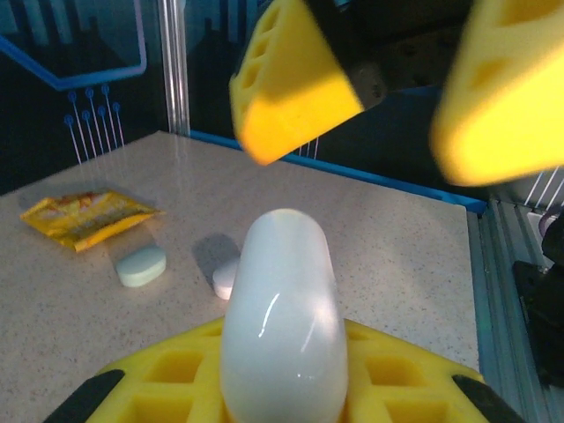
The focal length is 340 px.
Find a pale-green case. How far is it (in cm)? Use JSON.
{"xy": [142, 265], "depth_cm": 39.9}
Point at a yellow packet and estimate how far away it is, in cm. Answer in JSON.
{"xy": [89, 216], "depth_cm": 48.8}
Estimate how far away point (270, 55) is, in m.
0.120
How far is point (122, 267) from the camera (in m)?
0.393
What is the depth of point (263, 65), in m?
0.122
